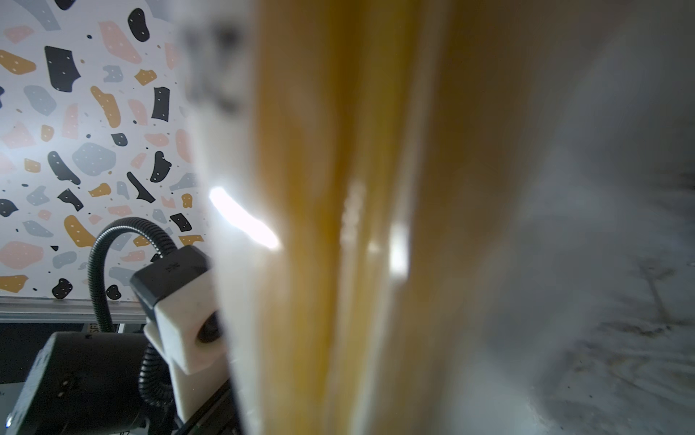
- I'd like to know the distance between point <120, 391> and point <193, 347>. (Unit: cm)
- About 10.0 cm, straight-line.
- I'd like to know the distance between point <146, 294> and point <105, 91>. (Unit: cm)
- About 46.7 cm, straight-line.
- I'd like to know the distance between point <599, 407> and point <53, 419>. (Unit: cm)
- About 33.2 cm, straight-line.
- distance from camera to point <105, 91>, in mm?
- 390 mm from the camera.
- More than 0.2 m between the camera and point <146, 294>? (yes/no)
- No
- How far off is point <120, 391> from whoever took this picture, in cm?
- I'd say 15.2 cm.
